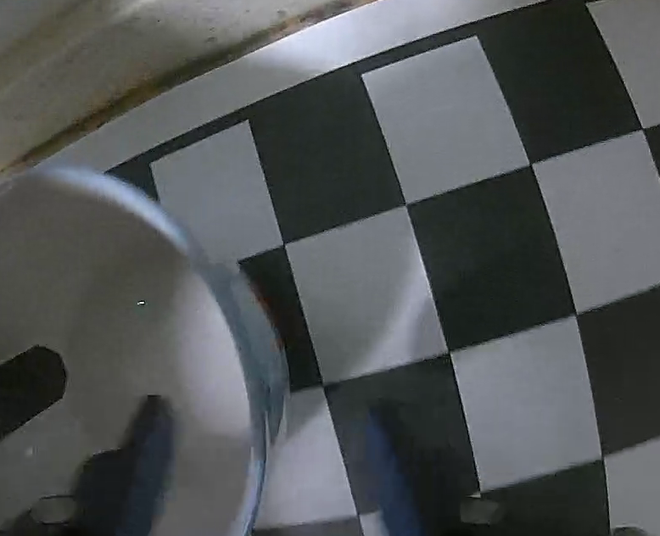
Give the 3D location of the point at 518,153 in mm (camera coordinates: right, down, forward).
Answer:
(56, -33, 144)

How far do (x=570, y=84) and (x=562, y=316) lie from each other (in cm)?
6.9

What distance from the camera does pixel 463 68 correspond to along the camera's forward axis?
148mm

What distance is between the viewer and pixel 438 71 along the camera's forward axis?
0.15 meters

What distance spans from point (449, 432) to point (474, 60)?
0.11m

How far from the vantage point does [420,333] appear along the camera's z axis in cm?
15.1

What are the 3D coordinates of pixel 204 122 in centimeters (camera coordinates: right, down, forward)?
(-4.2, -4.9, 16.7)

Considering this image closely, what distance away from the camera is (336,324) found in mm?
157

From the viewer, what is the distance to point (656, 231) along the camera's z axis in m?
0.13

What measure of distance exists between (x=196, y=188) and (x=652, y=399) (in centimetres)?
16.1

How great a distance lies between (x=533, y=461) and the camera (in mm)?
141

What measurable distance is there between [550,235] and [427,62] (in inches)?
2.51

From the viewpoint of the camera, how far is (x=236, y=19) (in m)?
0.16

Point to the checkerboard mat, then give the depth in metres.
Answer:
(567,251), 0.140 metres

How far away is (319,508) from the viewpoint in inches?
6.19
